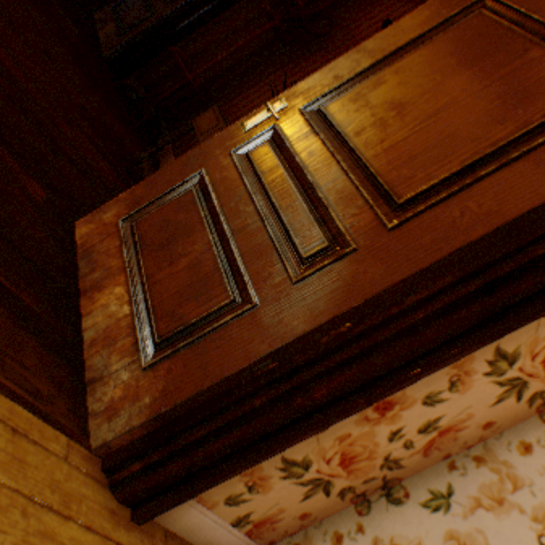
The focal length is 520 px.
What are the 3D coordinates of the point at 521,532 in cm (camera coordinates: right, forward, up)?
(85, 187, -90)

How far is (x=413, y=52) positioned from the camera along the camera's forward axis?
7.15ft

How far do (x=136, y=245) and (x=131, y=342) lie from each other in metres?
0.51

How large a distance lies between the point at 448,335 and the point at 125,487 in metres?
1.16

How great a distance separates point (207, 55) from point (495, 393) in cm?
492

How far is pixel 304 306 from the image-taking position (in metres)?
1.70

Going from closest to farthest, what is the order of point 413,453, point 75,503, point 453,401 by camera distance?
point 75,503
point 453,401
point 413,453

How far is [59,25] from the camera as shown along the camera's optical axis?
14.3ft

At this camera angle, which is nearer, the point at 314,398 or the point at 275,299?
the point at 314,398

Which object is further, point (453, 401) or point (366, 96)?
point (366, 96)

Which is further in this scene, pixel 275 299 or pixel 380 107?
pixel 380 107

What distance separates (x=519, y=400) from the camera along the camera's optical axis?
6.56ft

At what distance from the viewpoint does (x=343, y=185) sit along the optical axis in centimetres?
193

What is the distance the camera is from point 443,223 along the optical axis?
5.44 feet

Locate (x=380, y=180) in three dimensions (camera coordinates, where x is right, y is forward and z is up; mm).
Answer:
(380, 1857, 332)

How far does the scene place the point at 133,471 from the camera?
67.6 inches

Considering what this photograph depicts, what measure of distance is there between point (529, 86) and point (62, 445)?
1956 millimetres

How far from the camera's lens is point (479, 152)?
1745mm

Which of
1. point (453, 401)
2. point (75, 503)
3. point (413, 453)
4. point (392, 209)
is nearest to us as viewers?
point (75, 503)

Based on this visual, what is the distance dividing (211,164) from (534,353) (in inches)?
59.2

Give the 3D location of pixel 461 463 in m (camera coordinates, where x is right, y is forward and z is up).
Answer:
(0.73, 2.10, -0.74)

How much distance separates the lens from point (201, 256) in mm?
2025

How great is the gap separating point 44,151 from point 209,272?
1359mm
